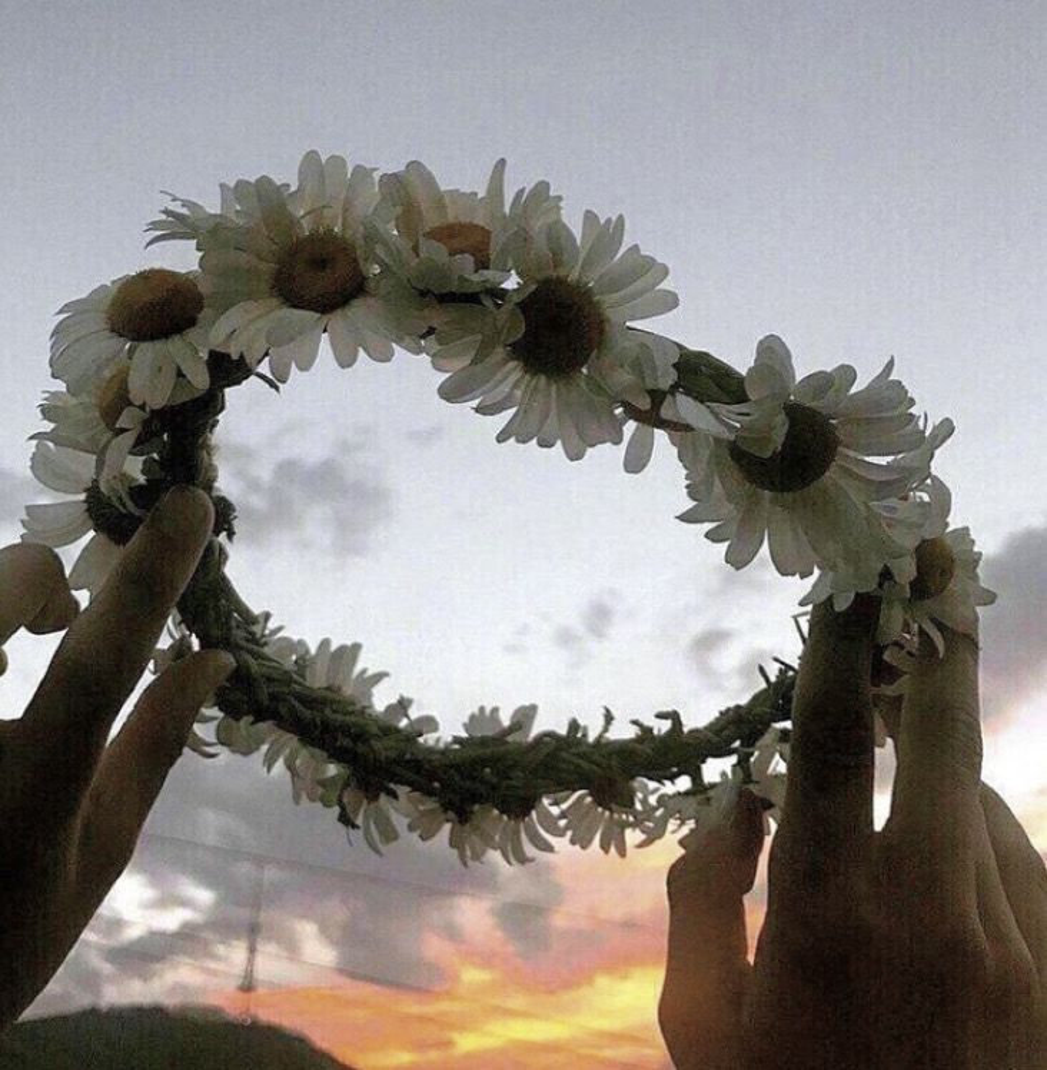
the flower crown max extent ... 20 centimetres
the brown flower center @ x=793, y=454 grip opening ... 2 centimetres
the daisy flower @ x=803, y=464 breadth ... 5 centimetres
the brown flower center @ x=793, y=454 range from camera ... 37 centimetres
